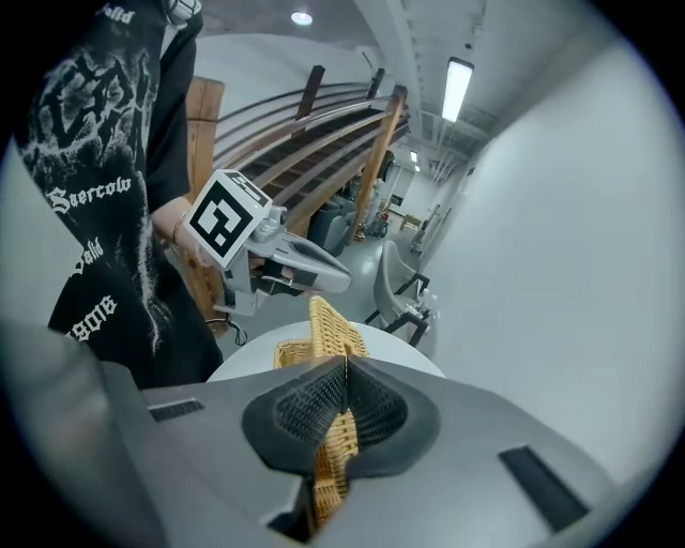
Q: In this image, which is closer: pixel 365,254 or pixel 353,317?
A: Pretty sure it's pixel 353,317.
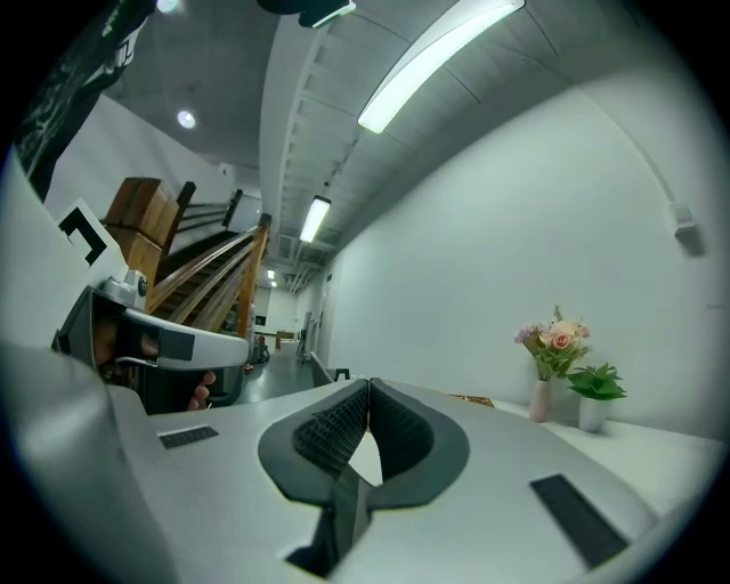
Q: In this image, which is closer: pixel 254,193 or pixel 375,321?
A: Pretty sure it's pixel 375,321.
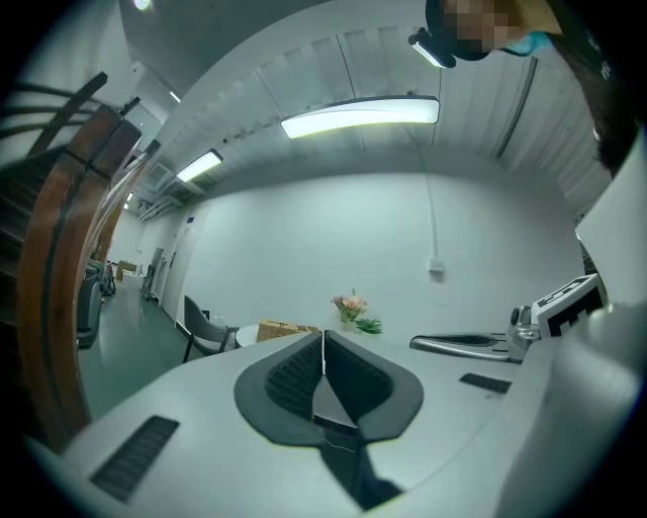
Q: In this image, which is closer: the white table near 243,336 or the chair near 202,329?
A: Pretty sure it's the white table.
